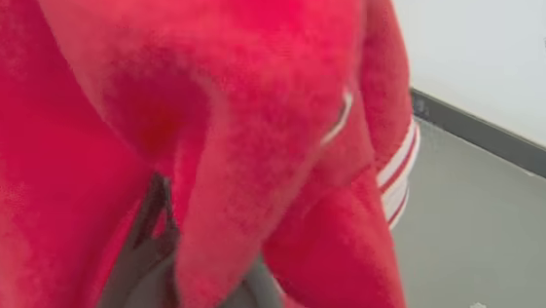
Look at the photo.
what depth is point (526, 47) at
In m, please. 0.647
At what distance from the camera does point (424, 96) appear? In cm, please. 80.2
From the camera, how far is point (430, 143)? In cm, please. 78.2
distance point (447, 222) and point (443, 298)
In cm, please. 11.2
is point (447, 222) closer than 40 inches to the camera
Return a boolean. true
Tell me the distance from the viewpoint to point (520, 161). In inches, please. 28.9
